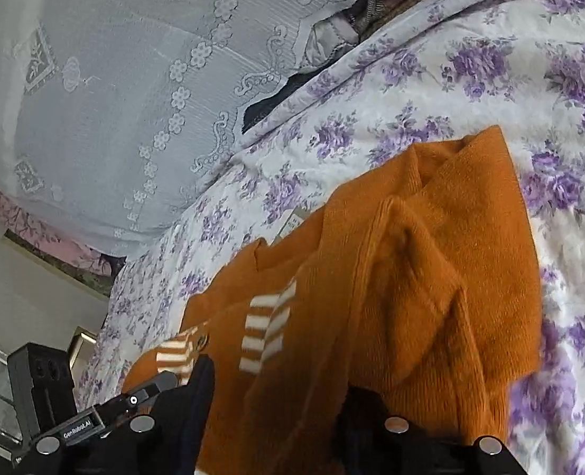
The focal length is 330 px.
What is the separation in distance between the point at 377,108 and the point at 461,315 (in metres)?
0.205

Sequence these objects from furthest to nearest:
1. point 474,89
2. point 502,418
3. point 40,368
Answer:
point 40,368 > point 474,89 > point 502,418

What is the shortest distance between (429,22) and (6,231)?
6.897 ft

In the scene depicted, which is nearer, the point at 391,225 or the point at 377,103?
the point at 391,225

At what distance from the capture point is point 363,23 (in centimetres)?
40.1

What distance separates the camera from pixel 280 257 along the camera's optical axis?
265 mm

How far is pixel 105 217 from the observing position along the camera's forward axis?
896 millimetres

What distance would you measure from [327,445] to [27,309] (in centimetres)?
194.2

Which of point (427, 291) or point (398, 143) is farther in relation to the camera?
point (398, 143)

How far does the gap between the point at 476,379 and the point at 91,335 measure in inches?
74.45

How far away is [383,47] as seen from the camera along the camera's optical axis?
25.1cm

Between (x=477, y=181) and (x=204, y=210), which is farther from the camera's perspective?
(x=204, y=210)

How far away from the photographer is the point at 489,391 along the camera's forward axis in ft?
0.274

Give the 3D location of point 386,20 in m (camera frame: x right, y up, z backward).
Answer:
(0.138, 0.315, -0.377)

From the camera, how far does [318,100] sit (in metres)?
0.341

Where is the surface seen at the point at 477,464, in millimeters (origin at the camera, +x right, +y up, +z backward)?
(48, -54, -57)

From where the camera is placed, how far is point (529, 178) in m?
0.130

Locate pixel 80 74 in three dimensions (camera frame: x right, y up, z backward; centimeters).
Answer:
(-44.5, 37.6, -53.4)

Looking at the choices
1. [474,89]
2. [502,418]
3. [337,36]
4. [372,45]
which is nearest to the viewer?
[502,418]

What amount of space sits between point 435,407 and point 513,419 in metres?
0.030

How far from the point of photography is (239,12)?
1.378 ft

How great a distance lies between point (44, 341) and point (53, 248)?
0.522 metres

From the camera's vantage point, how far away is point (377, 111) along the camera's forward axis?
0.252m
